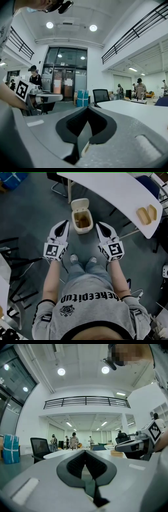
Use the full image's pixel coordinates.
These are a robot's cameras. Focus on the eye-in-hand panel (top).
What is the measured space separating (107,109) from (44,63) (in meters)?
4.909

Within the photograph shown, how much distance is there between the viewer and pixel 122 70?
147.53 inches

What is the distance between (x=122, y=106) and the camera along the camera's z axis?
566 mm

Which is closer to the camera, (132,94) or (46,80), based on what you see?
(46,80)

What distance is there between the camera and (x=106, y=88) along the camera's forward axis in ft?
12.094

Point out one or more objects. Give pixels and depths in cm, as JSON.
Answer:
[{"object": "blue bag", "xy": [82, 98], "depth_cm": 242.9}, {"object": "office chair", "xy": [100, 96], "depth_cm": 131.0}]

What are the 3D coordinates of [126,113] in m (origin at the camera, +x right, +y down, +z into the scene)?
(0.421, 0.299, 0.356)

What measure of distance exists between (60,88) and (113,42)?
490.9 cm

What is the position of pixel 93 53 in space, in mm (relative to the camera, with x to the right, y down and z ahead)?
(786, -2578, 3719)

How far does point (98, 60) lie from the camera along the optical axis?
12.309ft

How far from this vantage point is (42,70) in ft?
10.684

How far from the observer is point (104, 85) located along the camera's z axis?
3.679 meters

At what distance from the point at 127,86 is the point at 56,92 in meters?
6.600

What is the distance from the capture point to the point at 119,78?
4.147 m

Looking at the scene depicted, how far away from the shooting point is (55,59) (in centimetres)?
347.6

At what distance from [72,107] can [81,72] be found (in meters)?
2.542
